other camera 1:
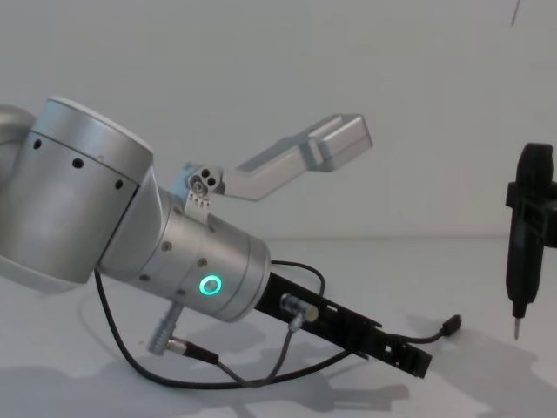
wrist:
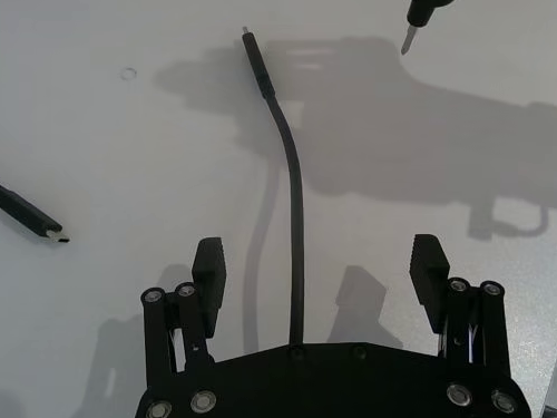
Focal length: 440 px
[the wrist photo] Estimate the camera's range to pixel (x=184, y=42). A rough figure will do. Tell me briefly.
232 millimetres, roughly.
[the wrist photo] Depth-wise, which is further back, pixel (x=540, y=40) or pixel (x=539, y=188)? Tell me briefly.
It's pixel (x=540, y=40).
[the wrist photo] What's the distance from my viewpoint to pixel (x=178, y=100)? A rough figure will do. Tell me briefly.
Maybe 217 millimetres.
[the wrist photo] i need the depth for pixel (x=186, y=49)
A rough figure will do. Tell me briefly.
Roughly 230 millimetres from the viewpoint.
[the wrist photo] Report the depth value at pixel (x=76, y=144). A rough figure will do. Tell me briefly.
Roughly 203 millimetres.
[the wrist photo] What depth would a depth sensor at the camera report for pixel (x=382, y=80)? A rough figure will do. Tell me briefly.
233 millimetres, roughly.
